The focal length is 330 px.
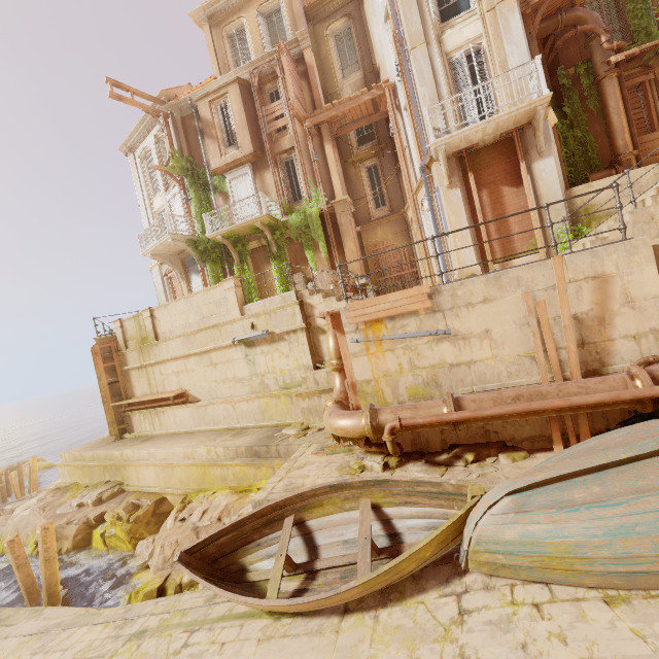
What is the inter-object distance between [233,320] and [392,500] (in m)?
9.08

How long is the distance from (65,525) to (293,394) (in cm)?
962

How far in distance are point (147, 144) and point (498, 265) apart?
73.0 feet

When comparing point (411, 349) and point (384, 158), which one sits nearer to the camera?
point (411, 349)

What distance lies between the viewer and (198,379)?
1384 centimetres

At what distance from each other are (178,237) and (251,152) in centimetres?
597

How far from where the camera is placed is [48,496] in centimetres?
1404

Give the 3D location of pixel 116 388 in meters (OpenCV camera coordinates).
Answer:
(-10.47, 2.91, 16.22)

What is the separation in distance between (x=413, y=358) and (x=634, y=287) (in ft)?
12.5

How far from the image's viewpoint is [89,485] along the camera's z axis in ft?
47.3

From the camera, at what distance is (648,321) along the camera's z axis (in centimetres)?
546

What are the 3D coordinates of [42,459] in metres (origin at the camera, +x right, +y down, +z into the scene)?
(-25.62, 11.64, 29.44)

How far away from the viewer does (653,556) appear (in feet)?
10.7

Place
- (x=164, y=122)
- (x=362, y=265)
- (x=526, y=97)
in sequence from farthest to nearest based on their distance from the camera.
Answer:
(x=164, y=122), (x=362, y=265), (x=526, y=97)

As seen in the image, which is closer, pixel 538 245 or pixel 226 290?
pixel 538 245

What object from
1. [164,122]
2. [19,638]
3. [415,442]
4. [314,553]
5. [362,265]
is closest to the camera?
[314,553]

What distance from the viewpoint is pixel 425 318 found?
6.52m

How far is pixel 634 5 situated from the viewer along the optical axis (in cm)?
1152

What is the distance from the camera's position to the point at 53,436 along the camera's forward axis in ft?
169

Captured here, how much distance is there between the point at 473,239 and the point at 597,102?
6816 millimetres

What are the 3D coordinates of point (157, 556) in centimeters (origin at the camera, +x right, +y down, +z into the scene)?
(-483, 636, 923)

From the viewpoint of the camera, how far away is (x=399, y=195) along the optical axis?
1734cm
